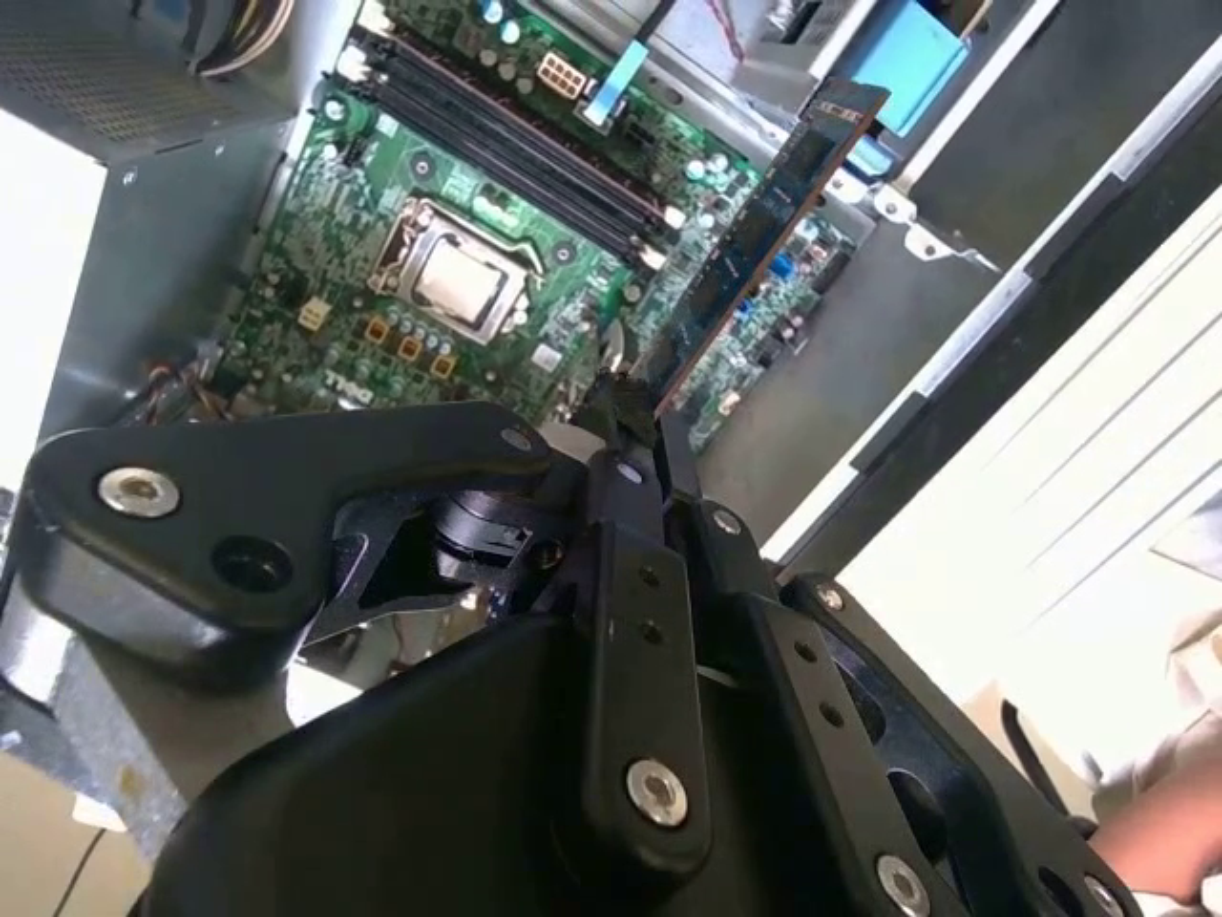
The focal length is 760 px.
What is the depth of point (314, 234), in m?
0.361
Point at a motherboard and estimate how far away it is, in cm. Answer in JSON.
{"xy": [346, 251], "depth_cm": 36.5}
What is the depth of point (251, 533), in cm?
7.1
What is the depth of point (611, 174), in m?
0.338
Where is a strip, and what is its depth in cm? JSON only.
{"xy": [764, 218], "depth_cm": 14.9}
